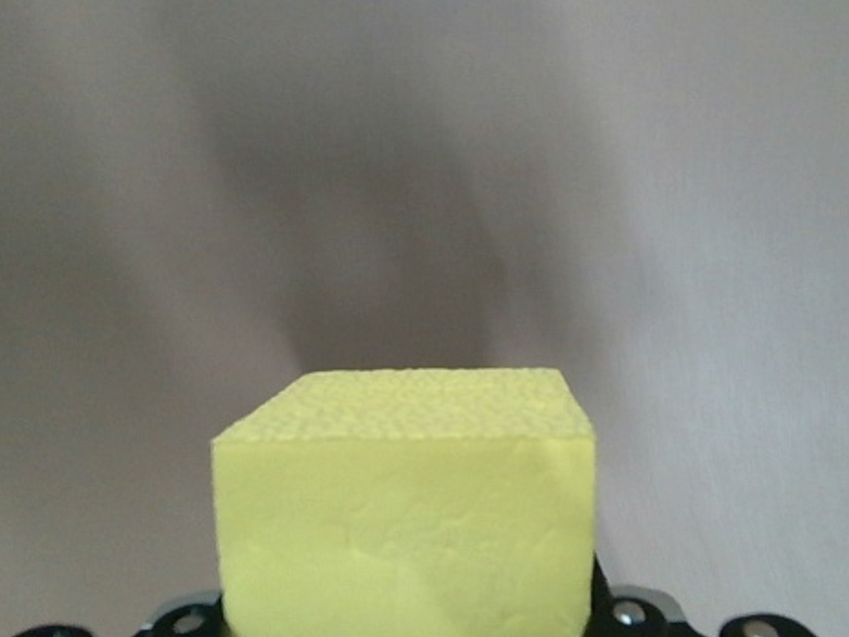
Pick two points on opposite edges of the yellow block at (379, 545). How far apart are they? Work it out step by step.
True span ≈ 5.6 cm
Endpoints: (218, 545), (591, 545)
Apparent span = 591 − 218 = 373 px
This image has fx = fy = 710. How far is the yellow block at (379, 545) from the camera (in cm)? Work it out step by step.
Depth = focal length × true span / apparent span = 710 × 5.6 / 373 = 10.7 cm
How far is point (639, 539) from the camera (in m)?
0.239
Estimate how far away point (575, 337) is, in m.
0.236
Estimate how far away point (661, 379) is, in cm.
23.4
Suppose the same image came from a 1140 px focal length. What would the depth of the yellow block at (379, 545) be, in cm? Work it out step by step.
Depth = focal length × true span / apparent span = 1140 × 5.6 / 373 = 17.1 cm
